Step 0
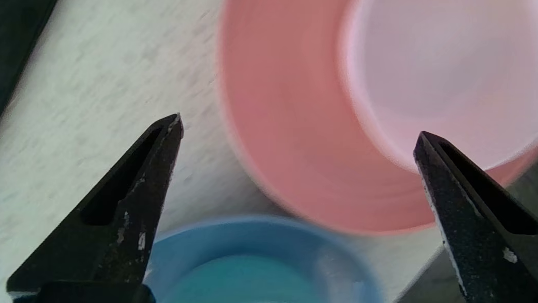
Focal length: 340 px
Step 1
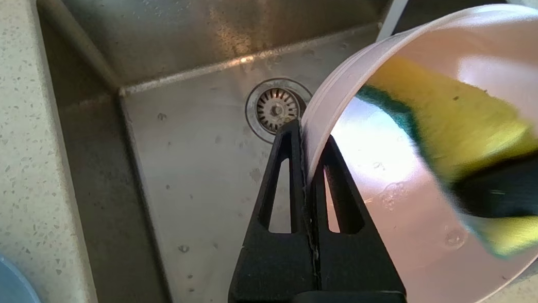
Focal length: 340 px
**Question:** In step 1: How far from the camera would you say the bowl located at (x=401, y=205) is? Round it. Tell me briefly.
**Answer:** 18 centimetres or so.

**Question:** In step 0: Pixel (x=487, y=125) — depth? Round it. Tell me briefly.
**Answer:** Approximately 22 centimetres.

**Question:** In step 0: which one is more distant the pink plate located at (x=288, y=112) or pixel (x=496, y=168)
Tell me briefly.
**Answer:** Probably pixel (x=496, y=168).

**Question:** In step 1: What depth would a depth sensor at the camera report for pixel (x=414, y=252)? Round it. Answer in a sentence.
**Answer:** Pixel (x=414, y=252) sits about 17 centimetres away.

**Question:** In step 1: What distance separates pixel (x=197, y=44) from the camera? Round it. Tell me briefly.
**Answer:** Estimated at 47 centimetres.

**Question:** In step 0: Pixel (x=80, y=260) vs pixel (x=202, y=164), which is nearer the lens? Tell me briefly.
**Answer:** Pixel (x=80, y=260).

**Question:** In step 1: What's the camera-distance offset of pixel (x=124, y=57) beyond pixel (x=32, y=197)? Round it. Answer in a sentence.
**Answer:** Pixel (x=124, y=57) sits 18 centimetres further back.

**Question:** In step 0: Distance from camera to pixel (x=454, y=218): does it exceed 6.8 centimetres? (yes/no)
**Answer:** yes

